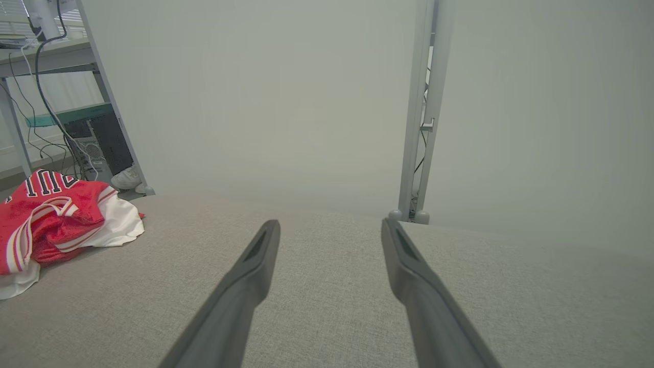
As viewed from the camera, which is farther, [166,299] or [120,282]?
[120,282]

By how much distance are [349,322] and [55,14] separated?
153.8cm

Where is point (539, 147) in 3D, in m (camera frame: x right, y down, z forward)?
(0.486, -0.131, 0.562)

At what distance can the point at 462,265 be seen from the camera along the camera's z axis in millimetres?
340

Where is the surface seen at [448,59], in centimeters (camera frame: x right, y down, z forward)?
(26.7, -32.2, 54.5)

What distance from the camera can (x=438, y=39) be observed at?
1.761ft

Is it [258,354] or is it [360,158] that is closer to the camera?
[258,354]

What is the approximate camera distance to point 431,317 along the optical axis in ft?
0.218

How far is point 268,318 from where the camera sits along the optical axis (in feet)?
0.891

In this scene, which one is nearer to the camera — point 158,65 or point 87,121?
point 158,65

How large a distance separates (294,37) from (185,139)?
49.3 cm

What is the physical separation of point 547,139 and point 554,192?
0.447 feet

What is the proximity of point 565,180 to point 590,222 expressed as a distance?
137mm

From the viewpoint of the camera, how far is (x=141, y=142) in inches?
35.21

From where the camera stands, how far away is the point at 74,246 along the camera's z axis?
373 millimetres

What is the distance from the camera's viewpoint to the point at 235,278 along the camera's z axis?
0.249 feet

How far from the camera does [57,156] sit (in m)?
1.956

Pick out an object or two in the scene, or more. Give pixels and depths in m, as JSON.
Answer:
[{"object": "garment", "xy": [56, 220], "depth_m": 0.370}]
